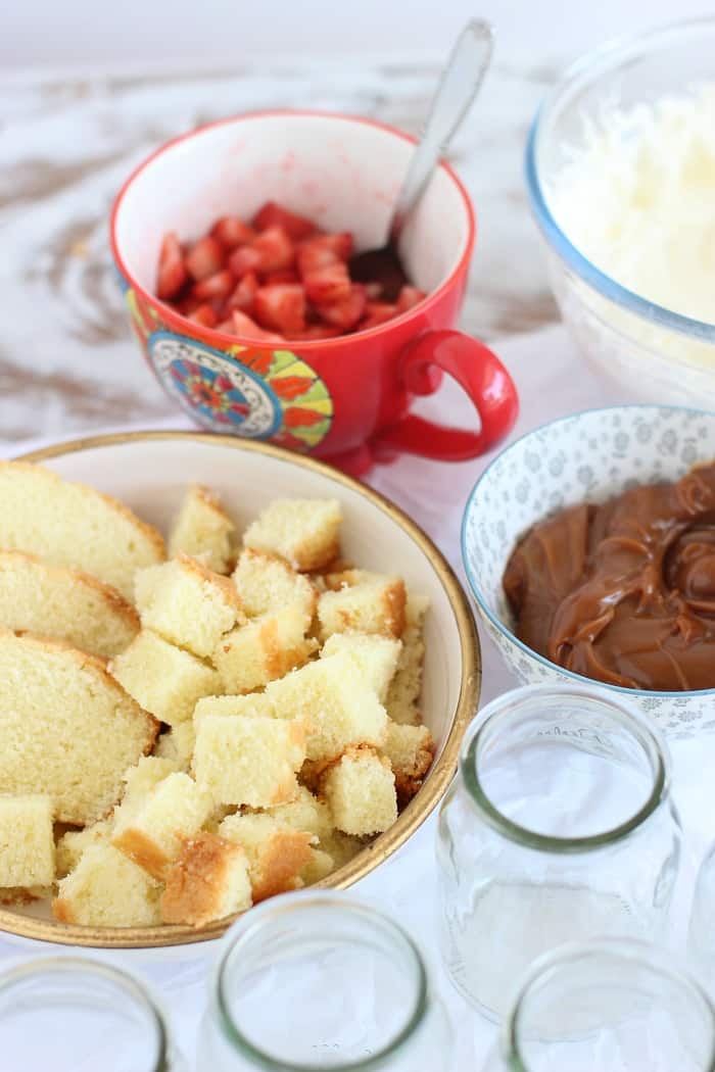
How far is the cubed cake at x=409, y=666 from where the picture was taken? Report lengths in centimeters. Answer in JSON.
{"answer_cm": 61.6}

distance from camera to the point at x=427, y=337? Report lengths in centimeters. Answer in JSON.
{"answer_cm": 65.6}

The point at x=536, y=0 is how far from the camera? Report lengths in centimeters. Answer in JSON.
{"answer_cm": 94.4}

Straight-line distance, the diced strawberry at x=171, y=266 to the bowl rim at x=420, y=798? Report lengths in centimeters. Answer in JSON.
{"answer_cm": 25.7}

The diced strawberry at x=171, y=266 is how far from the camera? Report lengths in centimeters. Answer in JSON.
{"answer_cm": 71.1}

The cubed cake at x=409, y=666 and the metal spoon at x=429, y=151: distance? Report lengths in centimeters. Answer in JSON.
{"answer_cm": 20.8}

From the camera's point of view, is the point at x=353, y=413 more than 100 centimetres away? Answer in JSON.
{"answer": false}

